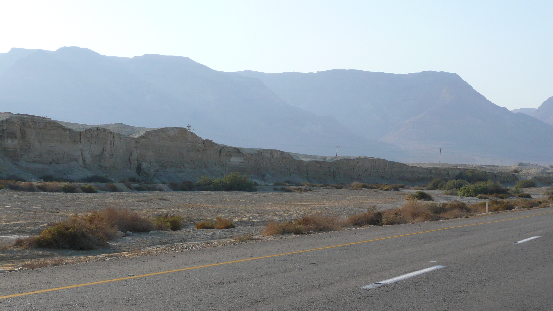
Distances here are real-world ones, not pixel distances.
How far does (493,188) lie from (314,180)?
1112 inches

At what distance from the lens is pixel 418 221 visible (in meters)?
21.4

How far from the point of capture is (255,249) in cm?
1128

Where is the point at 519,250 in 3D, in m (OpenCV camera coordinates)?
(6.05, 2.36, 10.77)

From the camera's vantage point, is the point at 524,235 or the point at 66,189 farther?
the point at 66,189

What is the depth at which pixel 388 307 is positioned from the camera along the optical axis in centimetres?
562

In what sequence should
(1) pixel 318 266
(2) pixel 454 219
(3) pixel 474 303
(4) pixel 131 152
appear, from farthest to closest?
1. (4) pixel 131 152
2. (2) pixel 454 219
3. (1) pixel 318 266
4. (3) pixel 474 303

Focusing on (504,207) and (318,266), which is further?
(504,207)

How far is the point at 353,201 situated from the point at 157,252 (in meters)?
27.2

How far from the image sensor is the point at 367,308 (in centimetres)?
558

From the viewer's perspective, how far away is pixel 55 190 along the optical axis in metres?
33.7

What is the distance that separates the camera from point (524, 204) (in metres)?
34.5

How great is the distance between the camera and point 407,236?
1406 cm

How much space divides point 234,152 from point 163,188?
20.0m

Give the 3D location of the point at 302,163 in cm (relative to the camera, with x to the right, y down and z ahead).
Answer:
(422, 131, 7175)

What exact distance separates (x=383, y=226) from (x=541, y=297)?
11.8m

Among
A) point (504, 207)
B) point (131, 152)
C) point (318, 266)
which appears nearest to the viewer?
point (318, 266)

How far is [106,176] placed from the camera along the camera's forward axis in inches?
1906

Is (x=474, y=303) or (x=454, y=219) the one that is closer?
(x=474, y=303)

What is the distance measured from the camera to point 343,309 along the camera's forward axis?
218 inches

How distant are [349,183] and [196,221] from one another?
183 ft

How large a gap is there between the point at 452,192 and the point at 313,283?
49692mm

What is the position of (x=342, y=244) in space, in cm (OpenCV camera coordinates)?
(186, 249, 1216)
